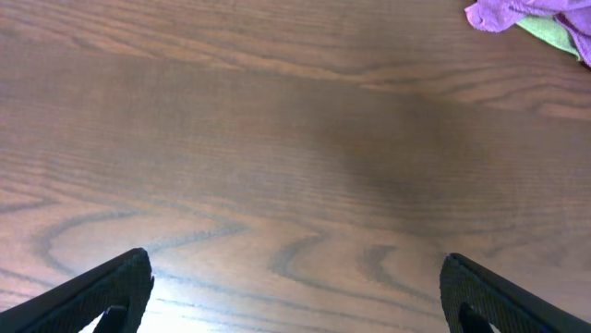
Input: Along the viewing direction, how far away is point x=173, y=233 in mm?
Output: The scene depth at point x=173, y=233 is 303 millimetres.
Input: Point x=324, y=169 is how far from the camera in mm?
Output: From where the picture was taken, point x=324, y=169 is about 328 millimetres away.
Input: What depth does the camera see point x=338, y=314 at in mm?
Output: Judging by eye, point x=338, y=314 is 293 millimetres from the camera.
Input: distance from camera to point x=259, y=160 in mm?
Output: The range from the camera to point x=259, y=160 is 327 millimetres.
